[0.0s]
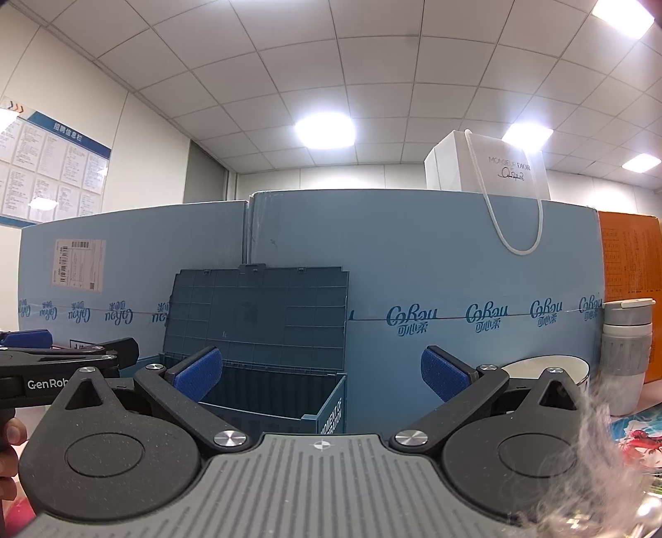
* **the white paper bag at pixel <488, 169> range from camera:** 13.0 in
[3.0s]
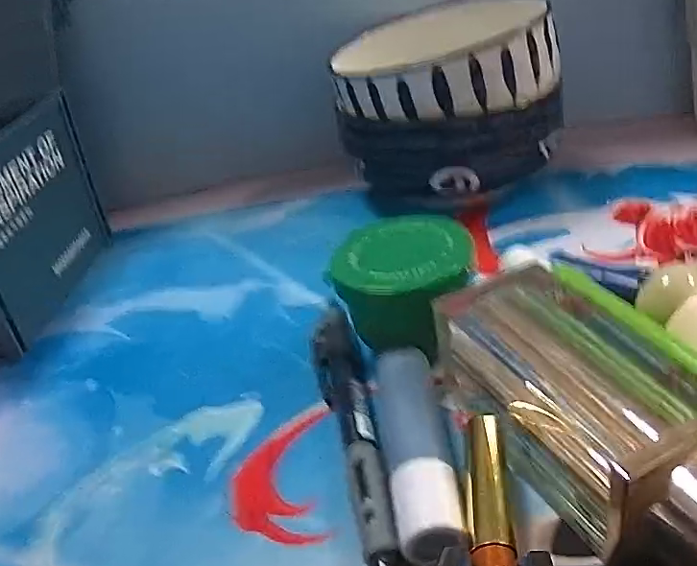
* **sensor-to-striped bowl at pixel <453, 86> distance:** 11.8 in
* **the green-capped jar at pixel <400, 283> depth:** 9.2 in
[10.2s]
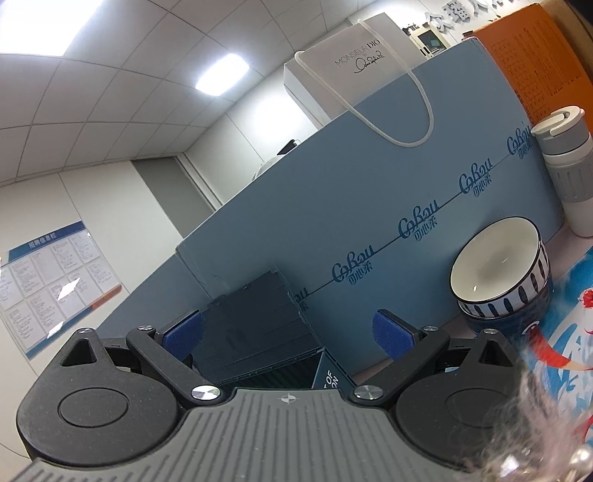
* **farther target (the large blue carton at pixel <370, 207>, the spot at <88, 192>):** the spot at <88, 192>
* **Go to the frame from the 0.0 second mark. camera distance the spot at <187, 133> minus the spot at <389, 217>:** 110.2 in
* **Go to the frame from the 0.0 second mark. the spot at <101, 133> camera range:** 74.5 in
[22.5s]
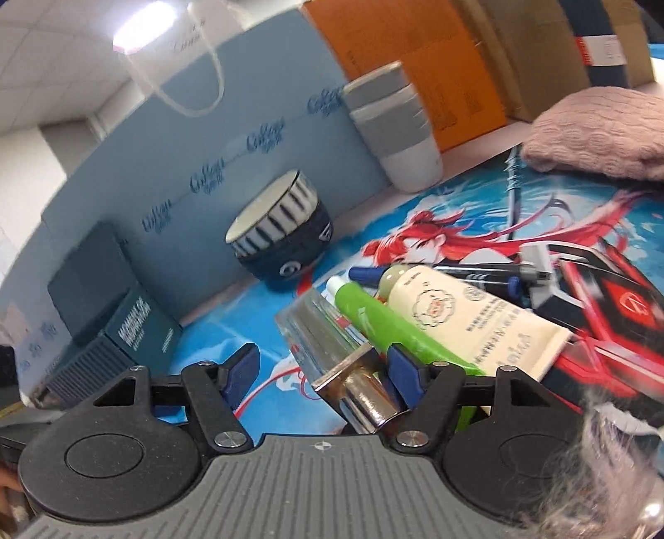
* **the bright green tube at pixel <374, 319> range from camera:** 6.9 in
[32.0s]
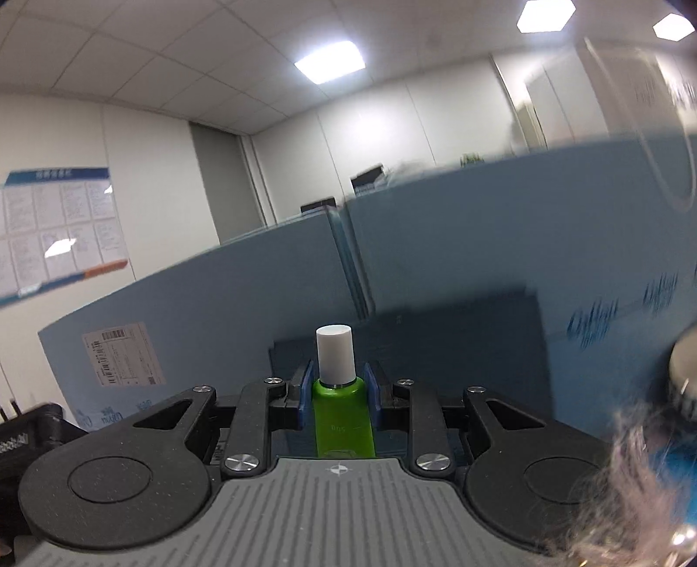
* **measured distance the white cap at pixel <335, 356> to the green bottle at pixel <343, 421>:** 1.0 in
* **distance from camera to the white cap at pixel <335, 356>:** 4.7 in
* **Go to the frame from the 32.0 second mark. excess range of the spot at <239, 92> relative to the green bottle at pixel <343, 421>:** 105.5 in
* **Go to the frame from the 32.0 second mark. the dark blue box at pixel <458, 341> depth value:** 8.2 in
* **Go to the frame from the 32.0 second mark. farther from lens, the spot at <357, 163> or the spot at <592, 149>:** the spot at <357, 163>
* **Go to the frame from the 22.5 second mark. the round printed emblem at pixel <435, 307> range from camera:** 6.2 in
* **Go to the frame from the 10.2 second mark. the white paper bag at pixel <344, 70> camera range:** 10.2 in
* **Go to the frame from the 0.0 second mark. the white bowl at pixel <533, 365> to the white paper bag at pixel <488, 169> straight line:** 9.5 in
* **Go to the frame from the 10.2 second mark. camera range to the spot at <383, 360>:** 13.0 in
